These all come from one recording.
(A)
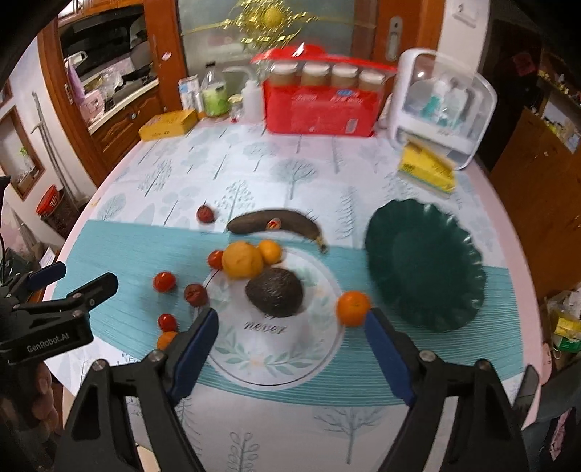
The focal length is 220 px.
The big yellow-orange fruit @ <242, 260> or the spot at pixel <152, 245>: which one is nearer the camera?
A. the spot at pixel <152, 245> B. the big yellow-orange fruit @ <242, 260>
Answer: B.
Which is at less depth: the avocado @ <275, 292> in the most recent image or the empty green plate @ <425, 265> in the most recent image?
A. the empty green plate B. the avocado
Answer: B.
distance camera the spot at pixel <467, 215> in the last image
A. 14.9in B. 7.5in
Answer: A.
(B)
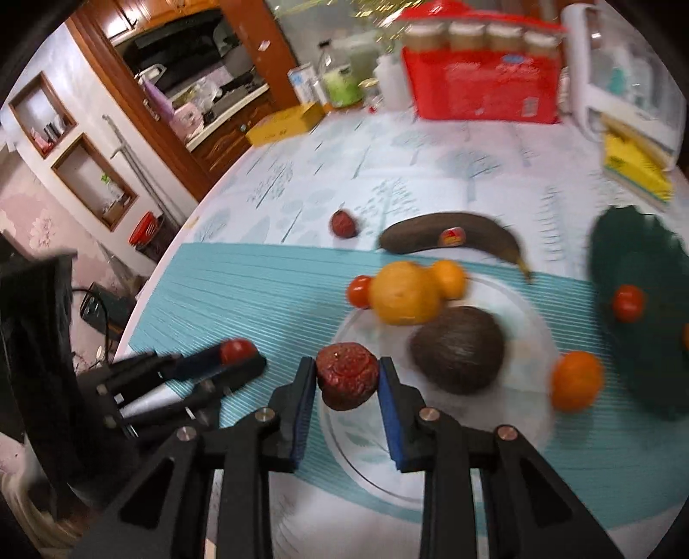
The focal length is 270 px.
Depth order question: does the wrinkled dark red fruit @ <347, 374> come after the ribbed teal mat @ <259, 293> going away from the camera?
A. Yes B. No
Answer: B.
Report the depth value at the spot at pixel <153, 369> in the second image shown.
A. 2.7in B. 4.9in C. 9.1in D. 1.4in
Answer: B.
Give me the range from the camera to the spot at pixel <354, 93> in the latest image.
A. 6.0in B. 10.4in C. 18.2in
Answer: C.
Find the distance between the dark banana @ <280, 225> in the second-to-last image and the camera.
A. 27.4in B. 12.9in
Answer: B.
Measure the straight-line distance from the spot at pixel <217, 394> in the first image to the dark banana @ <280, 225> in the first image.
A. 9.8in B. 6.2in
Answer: A.
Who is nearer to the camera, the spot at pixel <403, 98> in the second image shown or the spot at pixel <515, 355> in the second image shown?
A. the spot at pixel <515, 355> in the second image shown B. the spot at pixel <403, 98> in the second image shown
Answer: A.
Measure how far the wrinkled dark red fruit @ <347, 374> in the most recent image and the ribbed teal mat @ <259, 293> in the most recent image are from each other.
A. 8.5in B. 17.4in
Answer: A.
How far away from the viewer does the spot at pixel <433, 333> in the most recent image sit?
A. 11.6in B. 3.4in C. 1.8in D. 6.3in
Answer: D.
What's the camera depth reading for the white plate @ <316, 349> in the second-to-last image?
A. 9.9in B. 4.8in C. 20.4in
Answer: A.
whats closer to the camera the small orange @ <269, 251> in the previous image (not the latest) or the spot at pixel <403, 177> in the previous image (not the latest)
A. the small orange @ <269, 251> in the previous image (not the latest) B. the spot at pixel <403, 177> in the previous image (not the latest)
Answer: A.
